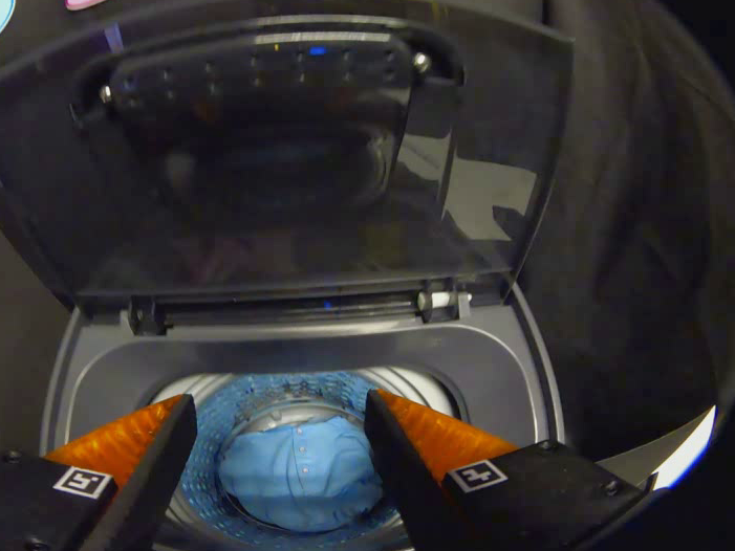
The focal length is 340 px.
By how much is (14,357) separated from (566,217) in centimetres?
80.6

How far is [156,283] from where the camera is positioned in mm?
201

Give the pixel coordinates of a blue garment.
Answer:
(301, 477)

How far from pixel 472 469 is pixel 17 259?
1.101 ft

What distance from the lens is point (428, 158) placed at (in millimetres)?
170

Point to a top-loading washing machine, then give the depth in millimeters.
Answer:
(526, 361), 225 millimeters

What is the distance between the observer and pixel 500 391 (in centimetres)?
23.5

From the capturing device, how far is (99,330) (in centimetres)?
20.5

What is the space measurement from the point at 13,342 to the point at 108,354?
0.09 meters

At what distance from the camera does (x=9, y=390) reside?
13.8 cm

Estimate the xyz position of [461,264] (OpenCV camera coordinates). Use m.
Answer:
(0.066, -0.008, 0.233)

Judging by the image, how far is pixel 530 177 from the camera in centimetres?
19.0

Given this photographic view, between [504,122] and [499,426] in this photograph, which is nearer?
[504,122]

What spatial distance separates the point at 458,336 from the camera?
0.809 feet

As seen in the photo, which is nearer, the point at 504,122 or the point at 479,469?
the point at 479,469

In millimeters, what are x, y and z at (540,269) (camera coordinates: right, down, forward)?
(359, -9, 641)

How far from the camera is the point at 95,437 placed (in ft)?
0.26

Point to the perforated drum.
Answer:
(232, 398)

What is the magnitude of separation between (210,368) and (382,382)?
0.14 m

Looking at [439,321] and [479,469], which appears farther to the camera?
[439,321]
